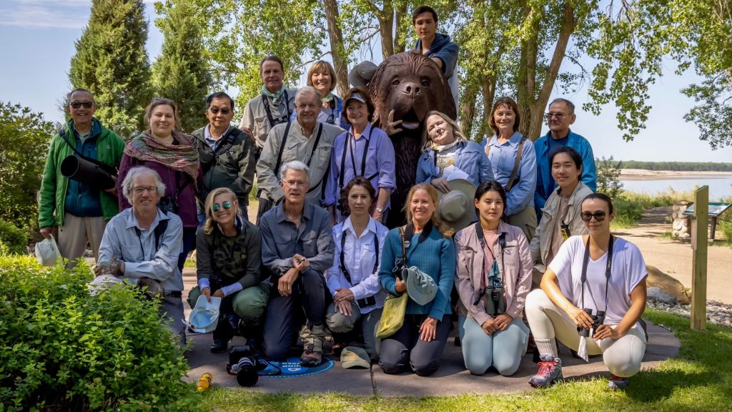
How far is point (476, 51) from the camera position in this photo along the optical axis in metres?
14.3

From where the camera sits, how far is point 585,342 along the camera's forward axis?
4035mm

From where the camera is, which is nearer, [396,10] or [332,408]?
[332,408]

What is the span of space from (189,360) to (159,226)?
3.45 feet

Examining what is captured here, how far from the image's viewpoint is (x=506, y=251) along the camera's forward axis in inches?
181

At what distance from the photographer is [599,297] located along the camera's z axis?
4078 mm

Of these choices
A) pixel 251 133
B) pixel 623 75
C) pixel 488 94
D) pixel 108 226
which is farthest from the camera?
pixel 488 94

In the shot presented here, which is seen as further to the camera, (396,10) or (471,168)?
(396,10)

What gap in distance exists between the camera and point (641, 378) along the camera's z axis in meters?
4.30

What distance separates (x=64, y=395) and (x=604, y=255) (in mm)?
3304

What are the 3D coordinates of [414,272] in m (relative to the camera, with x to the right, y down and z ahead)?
(0.35, 0.48, 4.40)

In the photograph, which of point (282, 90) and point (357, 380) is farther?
point (282, 90)

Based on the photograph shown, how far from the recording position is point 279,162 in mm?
5324

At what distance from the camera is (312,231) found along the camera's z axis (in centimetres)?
482

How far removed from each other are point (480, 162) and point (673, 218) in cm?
1590

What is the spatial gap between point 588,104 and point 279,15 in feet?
26.1

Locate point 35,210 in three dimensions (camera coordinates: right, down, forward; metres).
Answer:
(-5.72, 0.08, 10.62)

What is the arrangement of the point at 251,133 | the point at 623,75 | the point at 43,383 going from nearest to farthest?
1. the point at 43,383
2. the point at 251,133
3. the point at 623,75

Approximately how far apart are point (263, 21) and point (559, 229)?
41.9 feet

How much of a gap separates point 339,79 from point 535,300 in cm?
1115

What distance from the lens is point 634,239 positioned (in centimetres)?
1708

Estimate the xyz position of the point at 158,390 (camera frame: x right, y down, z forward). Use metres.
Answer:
(-0.95, 0.84, 2.80)

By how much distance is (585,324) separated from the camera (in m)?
3.95
